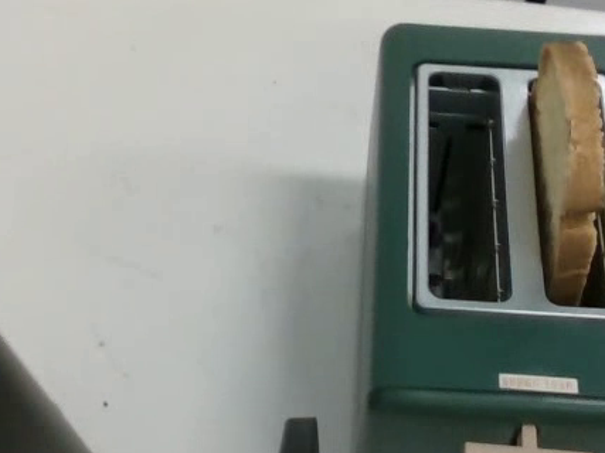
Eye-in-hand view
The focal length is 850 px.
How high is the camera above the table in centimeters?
44.1 centimeters.
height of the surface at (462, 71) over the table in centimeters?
15.6 centimeters.
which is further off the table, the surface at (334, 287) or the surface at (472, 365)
The surface at (472, 365).
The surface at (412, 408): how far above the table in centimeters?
15.2 centimeters.
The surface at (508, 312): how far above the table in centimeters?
16.0 centimeters.
